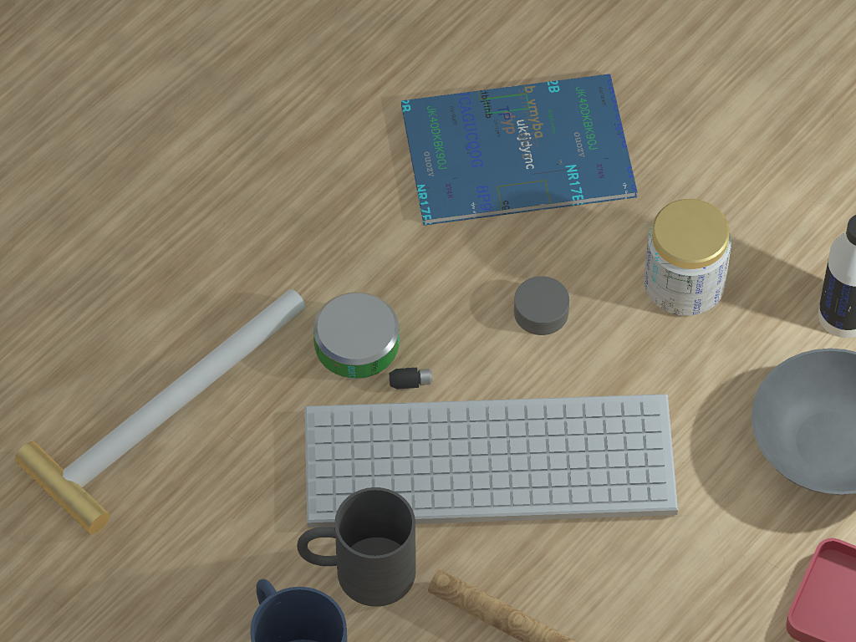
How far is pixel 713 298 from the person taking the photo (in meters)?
3.25

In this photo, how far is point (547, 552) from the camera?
312.1 centimetres

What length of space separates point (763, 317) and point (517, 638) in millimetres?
443

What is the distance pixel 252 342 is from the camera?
3.22m

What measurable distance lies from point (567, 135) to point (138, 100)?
17.77 inches

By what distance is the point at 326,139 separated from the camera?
3.38m

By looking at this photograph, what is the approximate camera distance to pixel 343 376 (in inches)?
126.74

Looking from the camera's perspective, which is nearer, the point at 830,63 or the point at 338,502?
the point at 338,502

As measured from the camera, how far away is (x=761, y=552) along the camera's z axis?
3.12 meters

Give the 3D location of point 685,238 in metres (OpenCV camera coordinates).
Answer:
(0.254, -0.081, 3.191)

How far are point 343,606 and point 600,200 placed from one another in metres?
0.53

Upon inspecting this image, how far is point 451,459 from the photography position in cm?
316.0

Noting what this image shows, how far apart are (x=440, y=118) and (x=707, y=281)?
1.172 feet

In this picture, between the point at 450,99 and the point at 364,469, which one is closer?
the point at 364,469

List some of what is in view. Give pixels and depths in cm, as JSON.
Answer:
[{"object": "mug", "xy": [369, 546], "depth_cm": 312.1}, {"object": "hammer", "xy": [149, 417], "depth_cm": 317.3}]

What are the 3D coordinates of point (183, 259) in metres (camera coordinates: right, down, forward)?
(-0.249, -0.062, 3.298)

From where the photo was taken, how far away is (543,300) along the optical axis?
10.640 ft

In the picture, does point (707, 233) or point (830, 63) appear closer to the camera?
point (707, 233)
